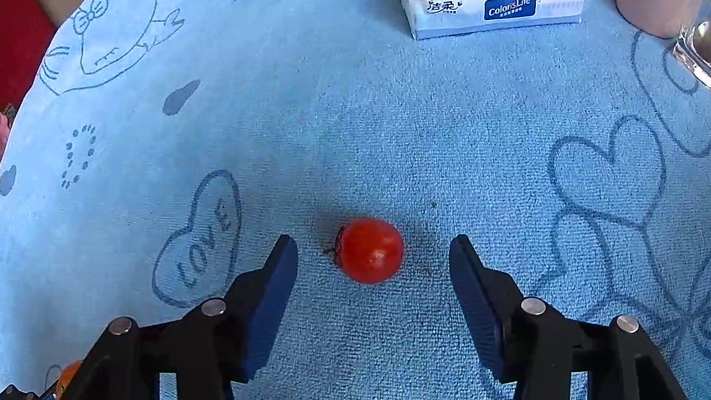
Input: Using the towel at column 375, row 107 as the baseline, is the small red tomato at column 370, row 250 farther from the camera or closer to it?
(A) farther
(B) closer
Output: B
Input: So the gripper opens to 0.01 m. Is the small red tomato at column 370, row 250 too wide for it?
(A) No
(B) Yes
Output: B
Input: vertically in the picture, does the towel at column 375, row 107 go down or up to reach the small red tomato at column 370, row 250?
(A) up
(B) down
Output: B
